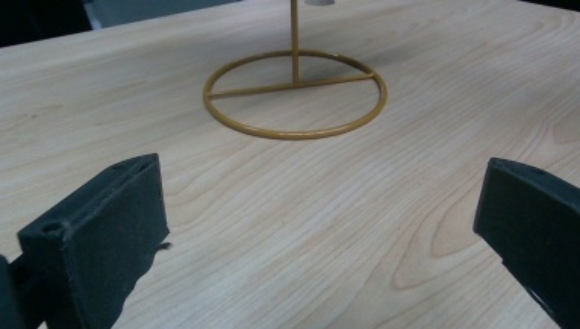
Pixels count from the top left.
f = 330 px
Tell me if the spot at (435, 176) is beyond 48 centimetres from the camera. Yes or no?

no

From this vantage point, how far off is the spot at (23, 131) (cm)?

24.5

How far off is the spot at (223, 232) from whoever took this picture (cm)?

16.9

